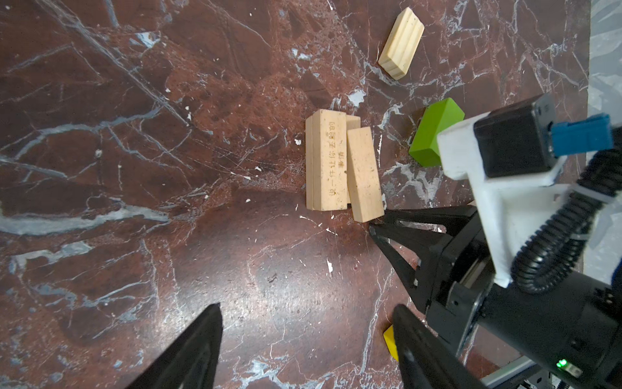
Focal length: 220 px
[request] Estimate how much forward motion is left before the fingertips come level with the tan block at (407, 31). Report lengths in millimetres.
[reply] 209
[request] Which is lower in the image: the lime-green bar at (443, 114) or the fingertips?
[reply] The fingertips.
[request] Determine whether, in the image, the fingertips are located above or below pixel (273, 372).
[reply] Above.
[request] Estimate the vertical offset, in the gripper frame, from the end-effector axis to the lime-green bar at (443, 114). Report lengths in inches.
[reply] up by 2.2
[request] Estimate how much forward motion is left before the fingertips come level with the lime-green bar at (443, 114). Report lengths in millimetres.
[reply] 177
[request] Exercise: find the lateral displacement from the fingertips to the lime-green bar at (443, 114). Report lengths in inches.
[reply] right by 5.7
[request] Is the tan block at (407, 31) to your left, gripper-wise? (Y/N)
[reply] N.
